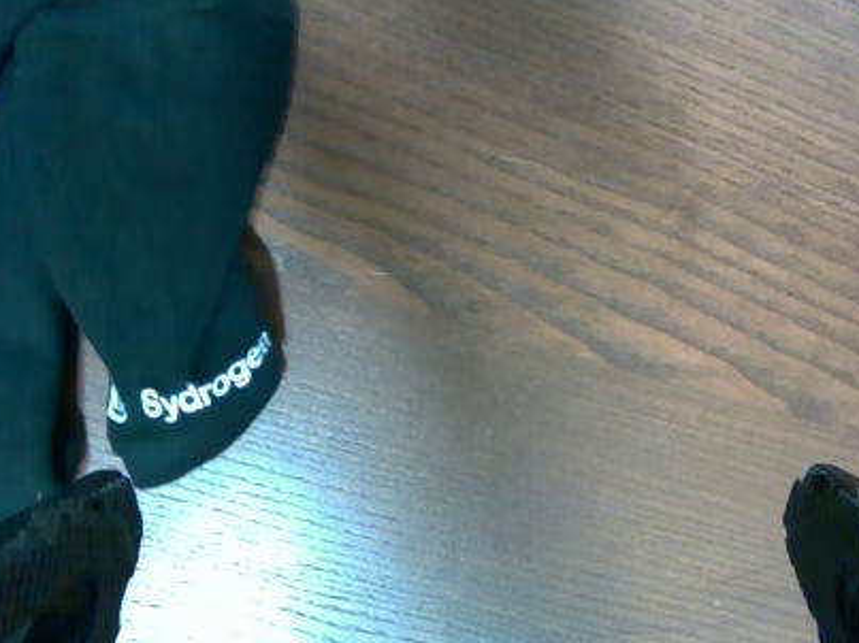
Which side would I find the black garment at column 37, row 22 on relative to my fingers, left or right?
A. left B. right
A
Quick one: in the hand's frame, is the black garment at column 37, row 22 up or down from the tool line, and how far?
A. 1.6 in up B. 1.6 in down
A
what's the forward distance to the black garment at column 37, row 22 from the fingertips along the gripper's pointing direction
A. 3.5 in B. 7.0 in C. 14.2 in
B
